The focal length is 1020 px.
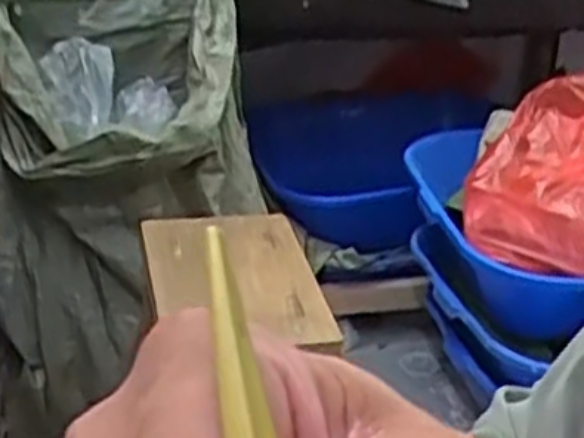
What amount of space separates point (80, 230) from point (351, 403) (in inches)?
50.84

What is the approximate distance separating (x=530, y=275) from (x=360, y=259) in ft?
1.48

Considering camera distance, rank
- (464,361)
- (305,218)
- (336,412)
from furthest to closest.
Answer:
1. (305,218)
2. (464,361)
3. (336,412)

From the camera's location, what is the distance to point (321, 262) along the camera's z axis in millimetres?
1759

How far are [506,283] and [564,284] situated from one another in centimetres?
9.3

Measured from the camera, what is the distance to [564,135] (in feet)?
4.93

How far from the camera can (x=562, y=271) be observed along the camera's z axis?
4.464ft

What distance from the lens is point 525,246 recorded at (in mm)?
1406

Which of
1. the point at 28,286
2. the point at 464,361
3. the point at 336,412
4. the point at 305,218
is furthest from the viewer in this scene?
the point at 305,218

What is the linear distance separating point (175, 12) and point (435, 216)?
48.3cm

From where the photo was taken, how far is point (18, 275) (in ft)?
4.68

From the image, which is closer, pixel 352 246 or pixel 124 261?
pixel 124 261

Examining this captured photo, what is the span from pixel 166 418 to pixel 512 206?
1340 mm

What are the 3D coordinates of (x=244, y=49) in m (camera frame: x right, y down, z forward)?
(-0.068, -0.245, 1.489)

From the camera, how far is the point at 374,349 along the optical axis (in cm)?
180.6

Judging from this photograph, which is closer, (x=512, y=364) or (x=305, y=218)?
(x=512, y=364)

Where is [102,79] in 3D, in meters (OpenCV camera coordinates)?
(-0.268, -0.198, 1.468)

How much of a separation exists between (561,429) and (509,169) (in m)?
1.16

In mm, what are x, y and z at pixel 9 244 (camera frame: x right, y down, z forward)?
(-387, 36, 1420)

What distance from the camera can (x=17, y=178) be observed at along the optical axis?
144.2 centimetres

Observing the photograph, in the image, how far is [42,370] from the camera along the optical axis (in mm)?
1484

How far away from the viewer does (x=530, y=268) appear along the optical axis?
4.596 feet
